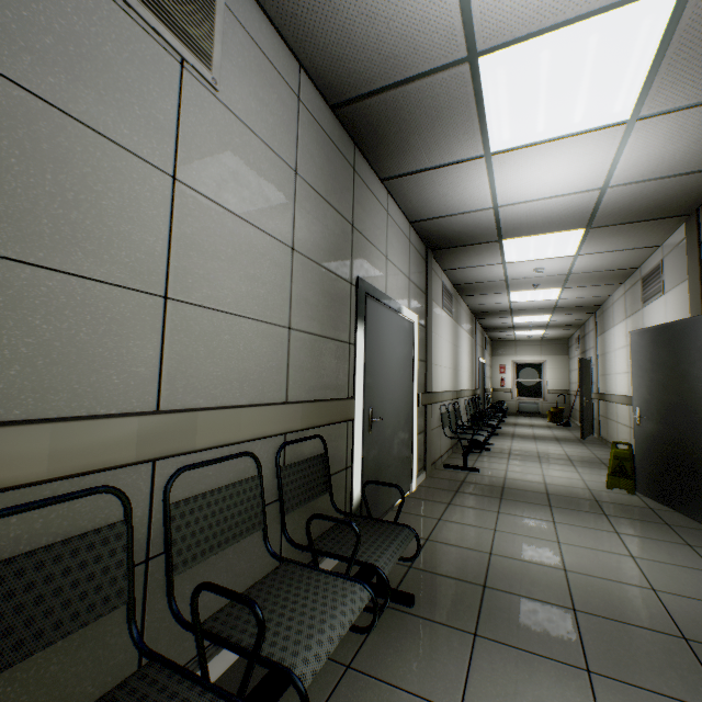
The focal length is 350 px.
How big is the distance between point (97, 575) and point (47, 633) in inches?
6.0

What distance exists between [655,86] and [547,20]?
1008 mm

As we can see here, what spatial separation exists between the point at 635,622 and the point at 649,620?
0.34 ft

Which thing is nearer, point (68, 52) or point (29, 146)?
point (29, 146)

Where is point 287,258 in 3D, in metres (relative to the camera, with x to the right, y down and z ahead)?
(-0.38, -0.55, 2.09)

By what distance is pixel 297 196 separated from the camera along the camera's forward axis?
2.19 meters

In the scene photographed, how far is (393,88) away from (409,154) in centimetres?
70

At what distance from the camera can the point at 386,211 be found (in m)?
3.65

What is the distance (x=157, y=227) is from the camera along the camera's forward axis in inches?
52.7

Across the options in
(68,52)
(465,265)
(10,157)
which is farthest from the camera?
(465,265)

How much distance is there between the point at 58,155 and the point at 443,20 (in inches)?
80.1

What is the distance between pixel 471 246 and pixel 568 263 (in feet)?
6.19

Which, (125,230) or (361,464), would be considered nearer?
(125,230)

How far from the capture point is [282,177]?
2.05 meters

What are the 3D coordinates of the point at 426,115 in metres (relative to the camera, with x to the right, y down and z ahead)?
(0.56, -1.75, 2.60)

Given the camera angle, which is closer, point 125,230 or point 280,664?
point 280,664

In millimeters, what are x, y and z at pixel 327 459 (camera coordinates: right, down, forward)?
(-158, 722, 2346)

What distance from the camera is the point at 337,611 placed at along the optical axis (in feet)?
4.26

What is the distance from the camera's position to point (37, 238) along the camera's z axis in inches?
39.6

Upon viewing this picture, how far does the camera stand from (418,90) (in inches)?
93.7

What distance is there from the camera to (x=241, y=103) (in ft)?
5.77

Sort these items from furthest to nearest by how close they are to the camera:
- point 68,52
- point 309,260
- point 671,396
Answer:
point 671,396 → point 309,260 → point 68,52

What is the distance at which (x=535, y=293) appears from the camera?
752 centimetres
